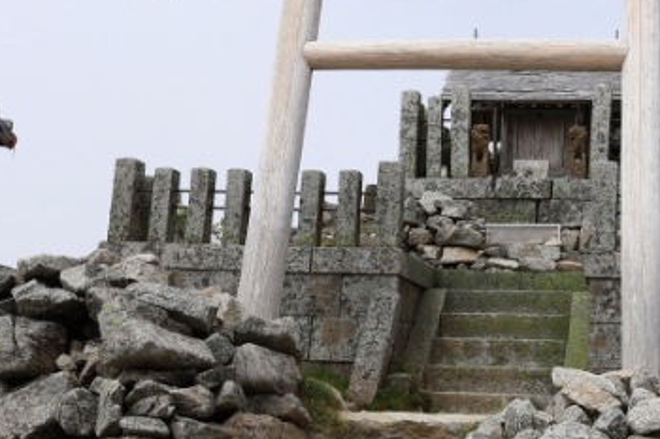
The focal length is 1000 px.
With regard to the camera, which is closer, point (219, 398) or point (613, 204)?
point (219, 398)

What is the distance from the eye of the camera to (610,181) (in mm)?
10688

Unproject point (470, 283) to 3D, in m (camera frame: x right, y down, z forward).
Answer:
(1.57, 0.71, 11.18)

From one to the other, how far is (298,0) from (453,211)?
209 inches

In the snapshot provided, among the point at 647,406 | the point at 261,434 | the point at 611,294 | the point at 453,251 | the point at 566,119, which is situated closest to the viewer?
the point at 647,406

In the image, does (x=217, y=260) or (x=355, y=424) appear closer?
(x=355, y=424)

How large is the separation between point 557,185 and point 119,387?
857cm

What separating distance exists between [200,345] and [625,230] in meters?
3.34

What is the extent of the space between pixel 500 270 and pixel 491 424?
6584 millimetres

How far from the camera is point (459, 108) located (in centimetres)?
1573

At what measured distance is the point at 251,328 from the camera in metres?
6.86

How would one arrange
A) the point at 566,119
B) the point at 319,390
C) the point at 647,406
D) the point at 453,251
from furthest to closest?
the point at 566,119
the point at 453,251
the point at 319,390
the point at 647,406

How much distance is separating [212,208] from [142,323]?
5.14 metres

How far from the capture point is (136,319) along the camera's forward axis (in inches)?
241

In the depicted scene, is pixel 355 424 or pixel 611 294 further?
pixel 611 294

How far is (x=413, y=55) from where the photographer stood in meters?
8.14

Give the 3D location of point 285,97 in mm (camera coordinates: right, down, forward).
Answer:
(-367, -1031, 8427)

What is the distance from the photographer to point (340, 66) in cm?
841

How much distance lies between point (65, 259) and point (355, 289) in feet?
11.9

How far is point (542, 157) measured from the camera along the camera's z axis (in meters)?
21.4

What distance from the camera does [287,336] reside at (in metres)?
7.06

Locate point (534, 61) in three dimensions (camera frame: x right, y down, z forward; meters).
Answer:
(1.64, -1.27, 7.91)

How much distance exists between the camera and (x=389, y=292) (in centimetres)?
984
